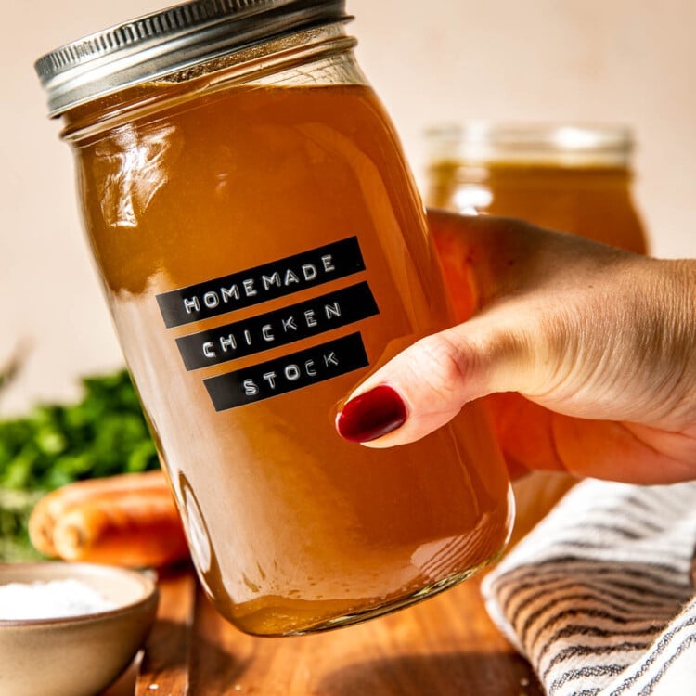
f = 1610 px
Input: how long is the glass jar at column 545, row 199 actually, not in the image
Output: ~6.7in
Input: Can I get the width of the glass jar at column 545, row 199?
Output: ~3.5in
